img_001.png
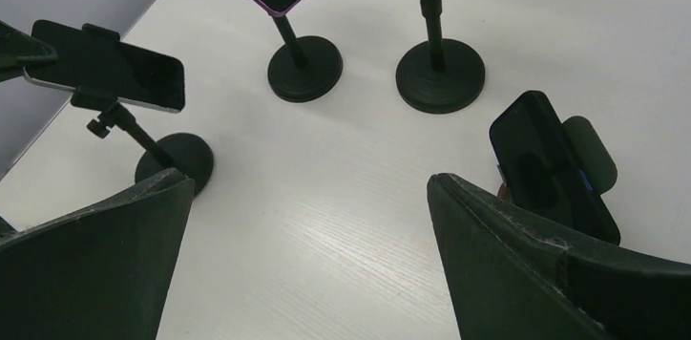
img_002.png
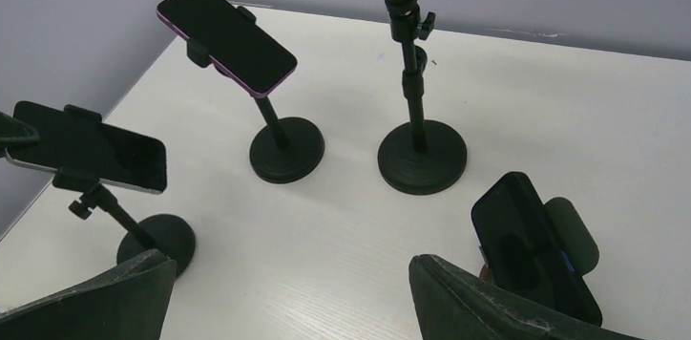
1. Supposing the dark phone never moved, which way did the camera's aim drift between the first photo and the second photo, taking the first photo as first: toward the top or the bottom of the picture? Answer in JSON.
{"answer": "the top"}
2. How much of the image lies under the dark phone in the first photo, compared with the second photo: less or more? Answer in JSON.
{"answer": "more"}
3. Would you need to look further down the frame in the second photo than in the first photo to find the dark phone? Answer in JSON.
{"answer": "yes"}
